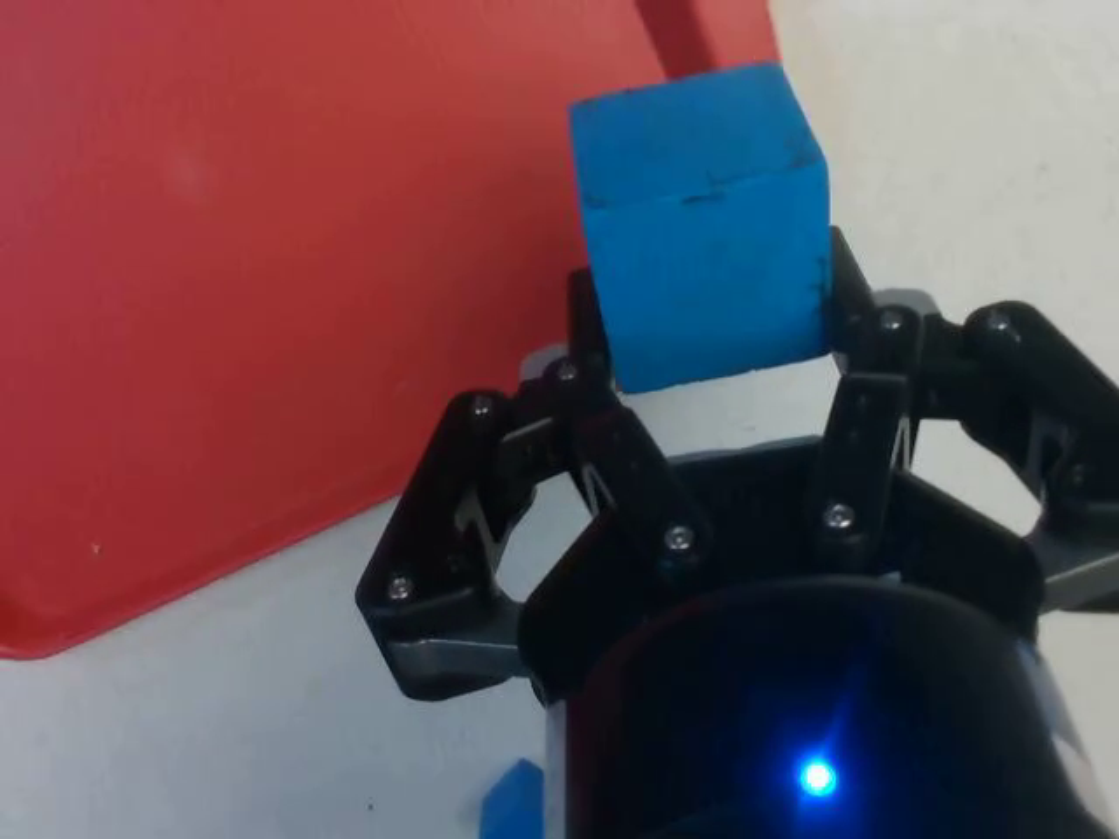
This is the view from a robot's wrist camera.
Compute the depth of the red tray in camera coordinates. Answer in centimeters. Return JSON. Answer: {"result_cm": 38.7}
